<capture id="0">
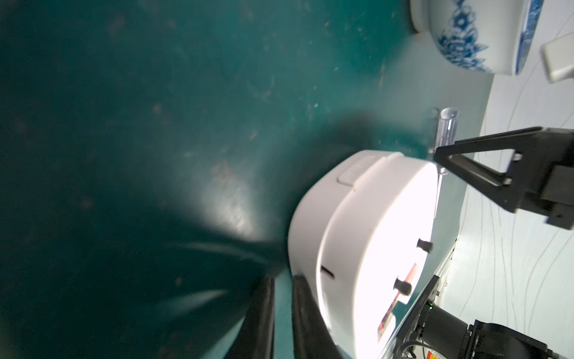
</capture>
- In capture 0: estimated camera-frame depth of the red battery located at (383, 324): 4.4in
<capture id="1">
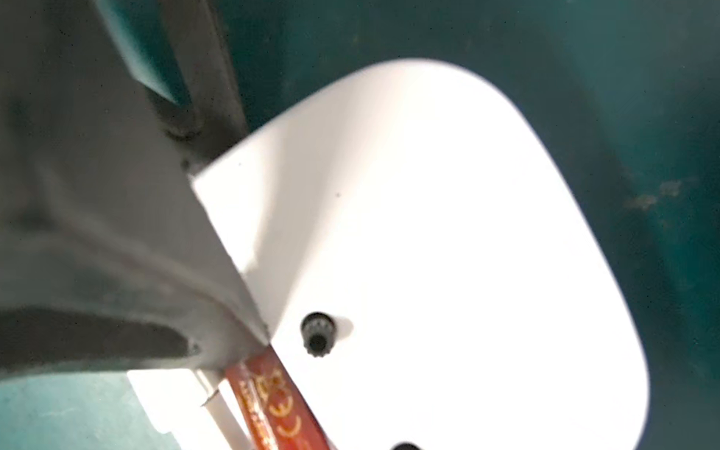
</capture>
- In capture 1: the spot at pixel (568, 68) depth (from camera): 5.3in
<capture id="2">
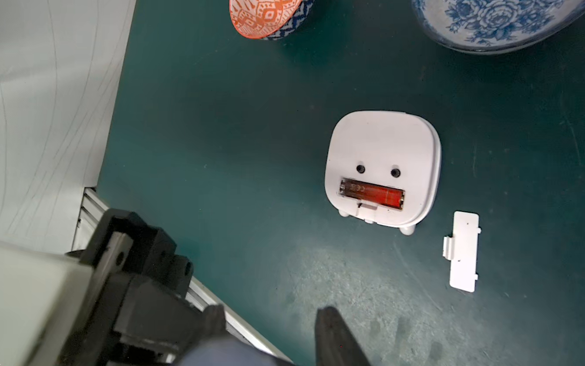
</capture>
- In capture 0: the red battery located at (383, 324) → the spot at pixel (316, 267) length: 2.6in
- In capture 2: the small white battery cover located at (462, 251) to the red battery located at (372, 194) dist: 3.2in
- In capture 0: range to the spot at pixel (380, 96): 5.0in
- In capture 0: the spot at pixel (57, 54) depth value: 1.6in
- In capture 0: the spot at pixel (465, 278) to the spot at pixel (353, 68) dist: 28.7in
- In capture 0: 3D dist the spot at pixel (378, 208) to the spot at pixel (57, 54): 3.9in
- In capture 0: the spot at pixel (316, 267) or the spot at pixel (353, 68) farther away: the spot at pixel (353, 68)
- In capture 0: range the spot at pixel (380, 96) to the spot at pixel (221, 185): 4.5in
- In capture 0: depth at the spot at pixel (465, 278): 21.9in
